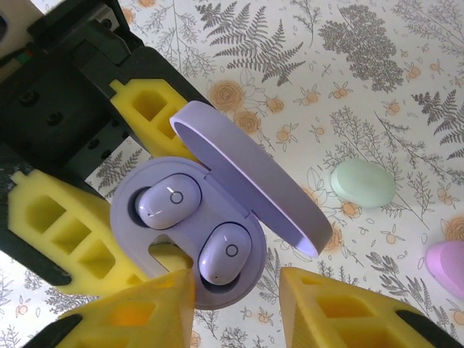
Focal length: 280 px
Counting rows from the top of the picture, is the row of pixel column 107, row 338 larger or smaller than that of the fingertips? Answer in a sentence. The row number is larger for pixel column 107, row 338.
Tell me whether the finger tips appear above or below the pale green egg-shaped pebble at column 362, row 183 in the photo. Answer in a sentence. The finger tips appear below the pale green egg-shaped pebble at column 362, row 183 in the photo.
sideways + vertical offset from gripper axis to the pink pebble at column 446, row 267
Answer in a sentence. Move the gripper 0.19 m to the right and 0.11 m down.
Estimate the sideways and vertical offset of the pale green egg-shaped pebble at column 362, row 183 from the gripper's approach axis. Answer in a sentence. Move the gripper 0.12 m to the right and 0.05 m down.
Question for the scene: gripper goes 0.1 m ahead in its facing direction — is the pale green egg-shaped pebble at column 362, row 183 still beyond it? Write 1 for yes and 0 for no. 1
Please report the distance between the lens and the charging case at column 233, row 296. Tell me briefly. Roughly 0.10 m from the viewpoint.
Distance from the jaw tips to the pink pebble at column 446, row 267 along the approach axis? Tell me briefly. 0.12 m from the fingertips.
